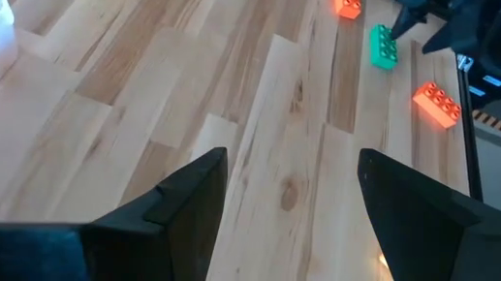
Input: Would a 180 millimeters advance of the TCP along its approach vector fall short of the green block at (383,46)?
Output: Yes
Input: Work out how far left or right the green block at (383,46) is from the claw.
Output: Right: 0.150 meters
